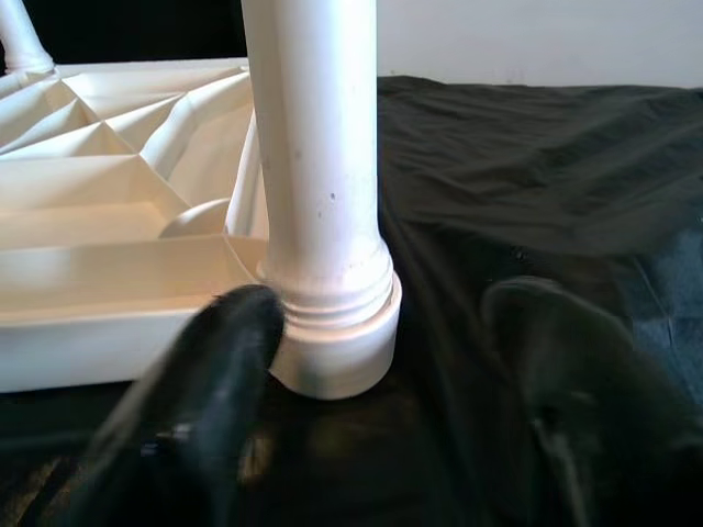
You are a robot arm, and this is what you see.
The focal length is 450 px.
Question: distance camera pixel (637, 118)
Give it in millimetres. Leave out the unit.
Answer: 474

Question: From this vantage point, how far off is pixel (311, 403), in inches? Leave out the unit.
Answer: 6.7

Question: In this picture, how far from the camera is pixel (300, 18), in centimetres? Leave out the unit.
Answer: 10.1

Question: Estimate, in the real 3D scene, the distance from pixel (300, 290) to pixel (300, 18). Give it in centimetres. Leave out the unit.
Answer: 8.0

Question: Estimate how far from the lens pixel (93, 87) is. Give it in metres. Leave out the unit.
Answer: 0.454

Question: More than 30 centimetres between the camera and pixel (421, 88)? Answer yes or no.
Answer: yes

